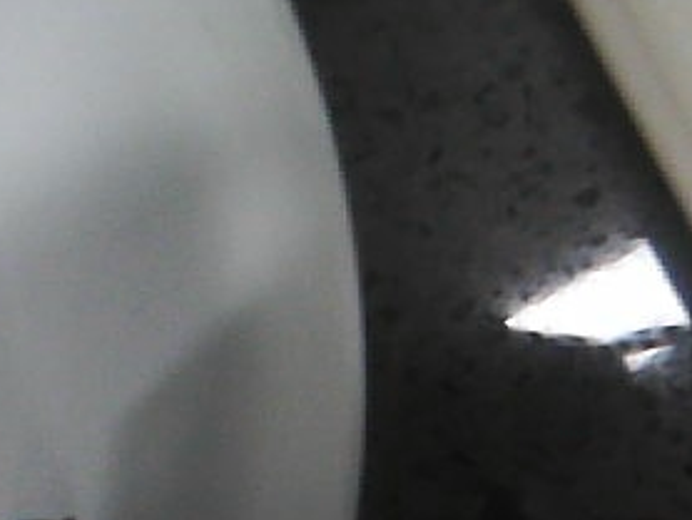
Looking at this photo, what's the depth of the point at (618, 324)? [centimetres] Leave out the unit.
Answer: 12.7
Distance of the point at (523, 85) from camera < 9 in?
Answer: Yes
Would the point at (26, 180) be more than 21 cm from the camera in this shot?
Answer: No
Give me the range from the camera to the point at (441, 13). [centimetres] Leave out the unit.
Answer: 12.5
